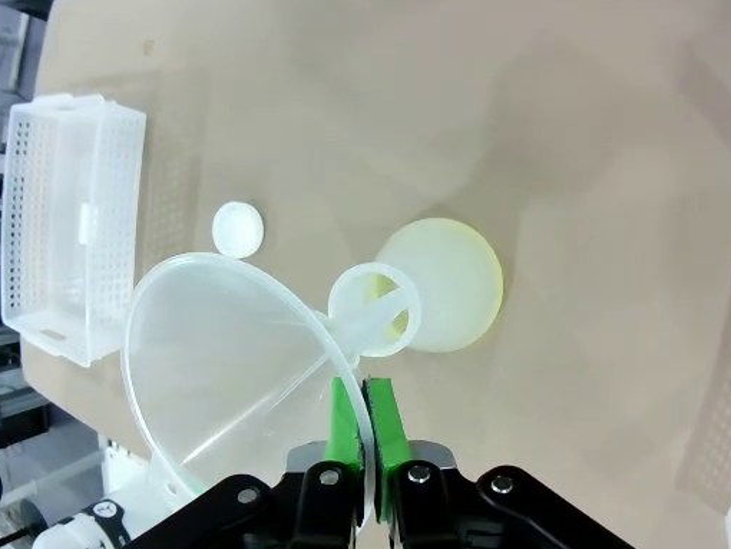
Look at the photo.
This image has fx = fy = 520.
point (75,414) vs point (661,511), which is further away
Point (75,414).

What distance separates point (664,479) from the camera, in millimeters?
Approx. 350 millimeters.

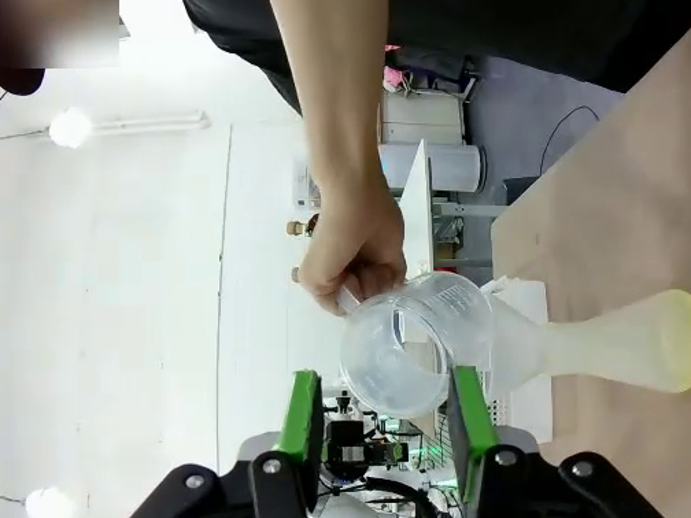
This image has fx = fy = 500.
What distance separates point (118,469) from the camera, in millimeters?
Approx. 3863 millimeters.

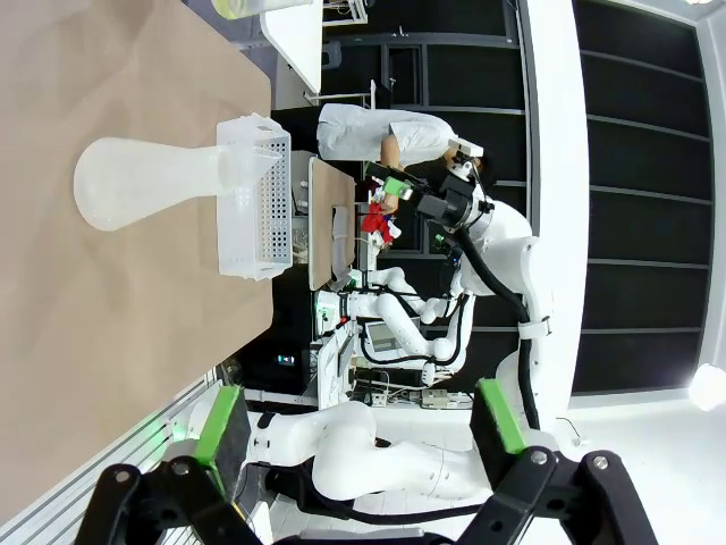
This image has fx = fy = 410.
What distance separates point (655,49) from the camera, in millimeters?
Approx. 3654 millimeters.

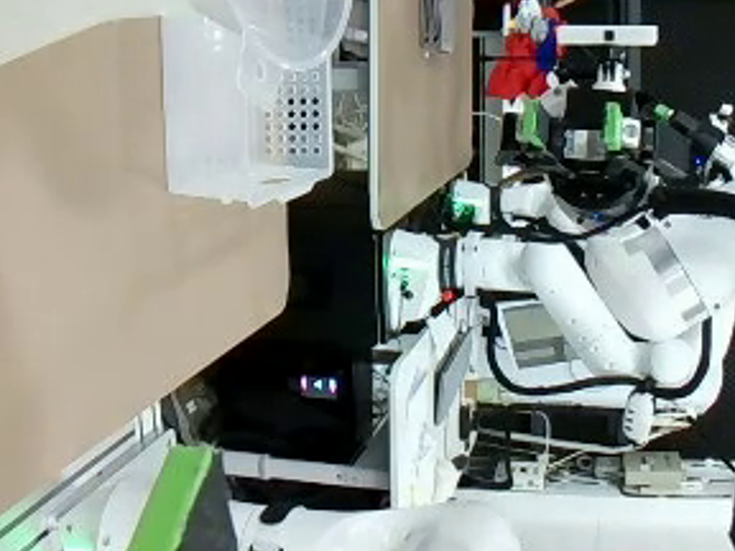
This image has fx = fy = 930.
What distance separates point (88,167) from the camera, in millimeters?
Approx. 602 millimeters.

